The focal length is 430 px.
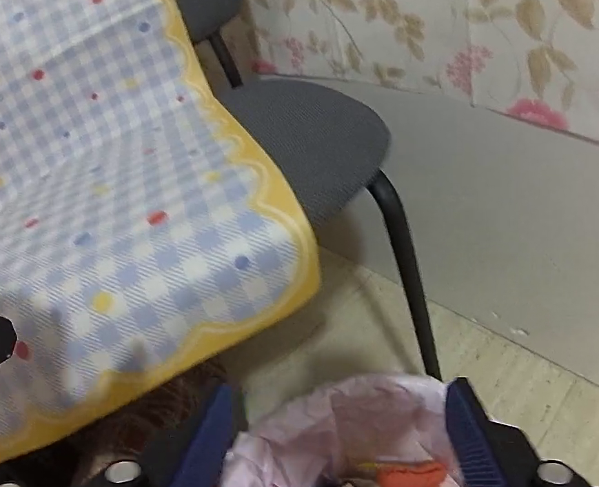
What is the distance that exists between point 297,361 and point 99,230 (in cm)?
52.5

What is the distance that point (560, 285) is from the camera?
522 millimetres

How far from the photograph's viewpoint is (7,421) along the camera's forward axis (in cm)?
25.9

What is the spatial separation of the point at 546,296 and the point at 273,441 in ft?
1.479

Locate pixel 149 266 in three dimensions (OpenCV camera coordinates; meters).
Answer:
(-0.103, 0.014, 0.279)

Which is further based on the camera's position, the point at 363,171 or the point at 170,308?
the point at 363,171

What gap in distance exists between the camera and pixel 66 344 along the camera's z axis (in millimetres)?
265

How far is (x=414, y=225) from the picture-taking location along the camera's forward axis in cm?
70.4

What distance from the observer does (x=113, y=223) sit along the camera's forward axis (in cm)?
32.7

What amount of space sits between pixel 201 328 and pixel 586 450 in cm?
59.8

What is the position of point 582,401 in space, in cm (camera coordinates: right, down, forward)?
(46.1, 25.1, 54.7)

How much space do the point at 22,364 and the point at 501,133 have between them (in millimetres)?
555

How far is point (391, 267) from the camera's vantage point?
83.1 centimetres

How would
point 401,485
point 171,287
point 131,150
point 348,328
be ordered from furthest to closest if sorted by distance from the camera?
point 348,328 > point 131,150 > point 401,485 > point 171,287

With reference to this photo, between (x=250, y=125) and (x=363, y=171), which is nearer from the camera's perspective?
(x=363, y=171)

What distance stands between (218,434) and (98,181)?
389 millimetres

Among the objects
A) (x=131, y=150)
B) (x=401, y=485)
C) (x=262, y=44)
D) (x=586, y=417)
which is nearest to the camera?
(x=401, y=485)

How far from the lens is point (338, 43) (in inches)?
23.11

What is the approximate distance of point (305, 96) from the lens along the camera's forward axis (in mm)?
427

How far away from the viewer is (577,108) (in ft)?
1.234

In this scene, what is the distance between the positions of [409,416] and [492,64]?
1.321 feet

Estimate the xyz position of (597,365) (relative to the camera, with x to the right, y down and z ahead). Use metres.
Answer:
(0.470, 0.185, 0.532)

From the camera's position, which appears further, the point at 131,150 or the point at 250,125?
the point at 131,150
